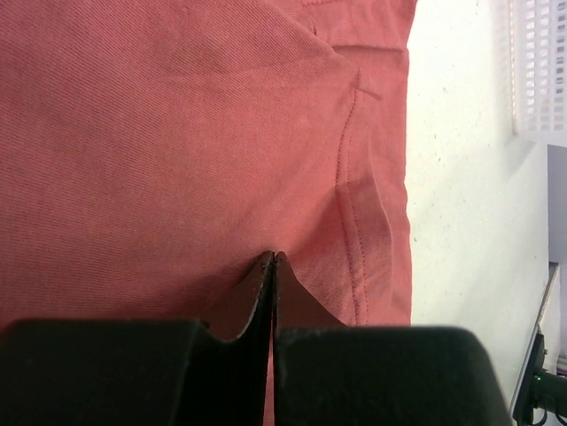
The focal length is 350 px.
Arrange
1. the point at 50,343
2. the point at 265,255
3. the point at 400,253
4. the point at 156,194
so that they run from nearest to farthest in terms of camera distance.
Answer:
the point at 50,343, the point at 156,194, the point at 265,255, the point at 400,253

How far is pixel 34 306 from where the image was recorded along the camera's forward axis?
9.1cm

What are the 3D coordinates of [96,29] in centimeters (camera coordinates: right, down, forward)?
(-5.2, -5.0, 9.3)

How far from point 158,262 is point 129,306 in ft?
0.053

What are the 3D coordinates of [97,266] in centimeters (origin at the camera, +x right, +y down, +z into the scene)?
(-5.7, 1.5, 10.1)

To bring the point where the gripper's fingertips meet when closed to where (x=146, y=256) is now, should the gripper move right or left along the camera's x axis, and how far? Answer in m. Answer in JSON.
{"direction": "left", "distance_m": 0.038}

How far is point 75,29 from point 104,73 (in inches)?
0.46

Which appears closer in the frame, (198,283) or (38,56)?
(38,56)

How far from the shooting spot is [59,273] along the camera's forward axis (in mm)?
94

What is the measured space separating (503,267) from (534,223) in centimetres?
19.9

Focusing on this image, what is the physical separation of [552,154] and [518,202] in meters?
0.250

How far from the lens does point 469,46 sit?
305 millimetres

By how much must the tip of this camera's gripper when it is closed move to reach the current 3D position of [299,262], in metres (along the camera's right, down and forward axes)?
(0.013, -0.003, 0.015)

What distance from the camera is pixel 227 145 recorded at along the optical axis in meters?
0.127

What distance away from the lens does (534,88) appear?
1.296 feet

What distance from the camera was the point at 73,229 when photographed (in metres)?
0.095

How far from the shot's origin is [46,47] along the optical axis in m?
0.086

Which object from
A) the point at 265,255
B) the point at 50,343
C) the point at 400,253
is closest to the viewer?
the point at 50,343

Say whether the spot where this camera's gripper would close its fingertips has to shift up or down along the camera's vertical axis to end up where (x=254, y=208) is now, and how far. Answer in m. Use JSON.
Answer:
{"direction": "up", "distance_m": 0.027}

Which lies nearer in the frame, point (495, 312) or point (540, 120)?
point (540, 120)

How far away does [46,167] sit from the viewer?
89 mm

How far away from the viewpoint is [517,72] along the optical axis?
402 millimetres

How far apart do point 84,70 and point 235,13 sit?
5.5cm

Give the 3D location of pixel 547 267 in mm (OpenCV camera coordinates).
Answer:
(545, 109, 721)

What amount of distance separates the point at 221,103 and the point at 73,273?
0.239ft

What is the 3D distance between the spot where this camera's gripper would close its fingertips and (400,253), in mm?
110

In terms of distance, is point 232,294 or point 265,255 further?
point 265,255
